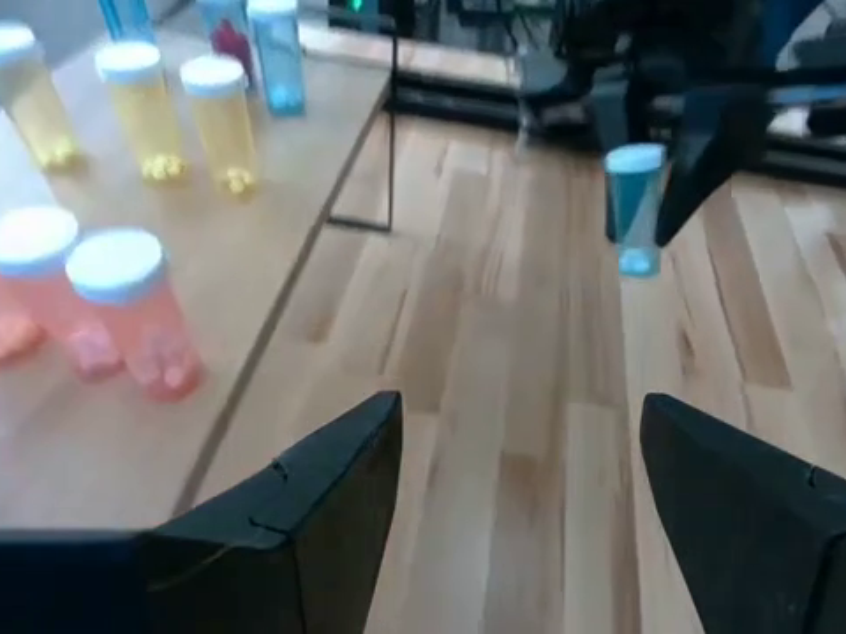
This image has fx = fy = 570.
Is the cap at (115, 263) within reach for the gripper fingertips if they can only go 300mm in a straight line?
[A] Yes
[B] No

[A] Yes

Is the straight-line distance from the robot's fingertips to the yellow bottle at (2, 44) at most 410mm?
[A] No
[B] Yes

[B] Yes

